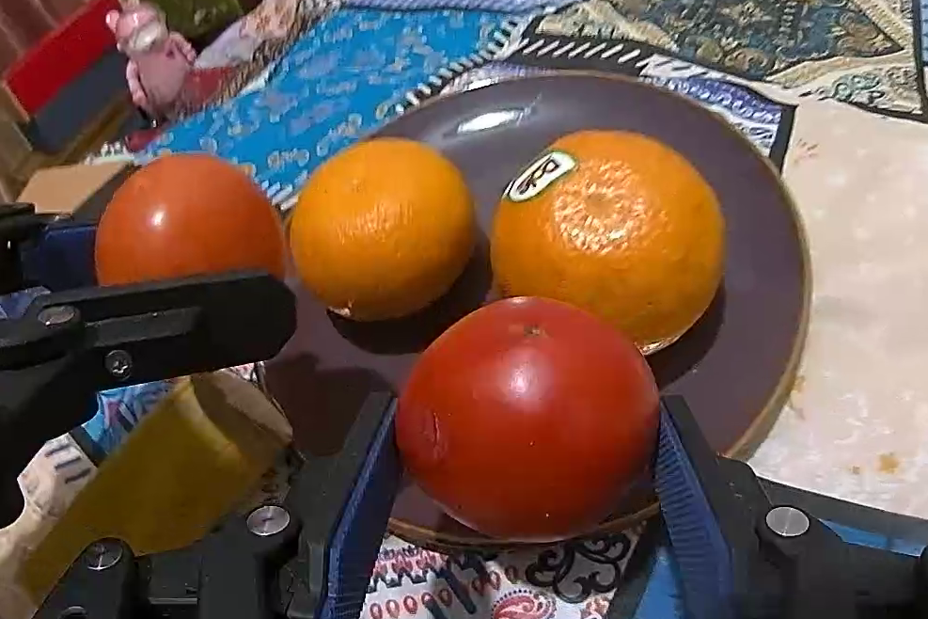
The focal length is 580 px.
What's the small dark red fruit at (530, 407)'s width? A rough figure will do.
4 cm
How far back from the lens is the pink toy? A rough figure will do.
81 cm
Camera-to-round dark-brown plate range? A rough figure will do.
16 cm
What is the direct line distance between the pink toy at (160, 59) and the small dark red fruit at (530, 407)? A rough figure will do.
102 cm
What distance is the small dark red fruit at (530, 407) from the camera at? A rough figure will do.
9 cm
